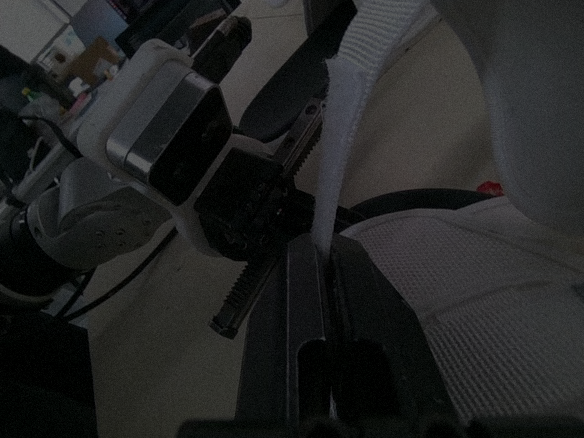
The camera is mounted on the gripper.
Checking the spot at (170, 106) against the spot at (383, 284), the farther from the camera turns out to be the spot at (170, 106).
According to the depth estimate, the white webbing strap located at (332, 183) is 7.9 centimetres from the camera.
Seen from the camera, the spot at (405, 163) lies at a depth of 19.3 centimetres.
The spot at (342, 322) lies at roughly 6.5 centimetres from the camera.
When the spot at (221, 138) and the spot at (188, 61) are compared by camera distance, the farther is the spot at (221, 138).
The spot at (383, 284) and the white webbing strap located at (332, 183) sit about 2.4 centimetres from each other.
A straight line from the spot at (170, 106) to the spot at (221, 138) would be 3.2 centimetres long.
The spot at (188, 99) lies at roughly 11.5 centimetres from the camera.
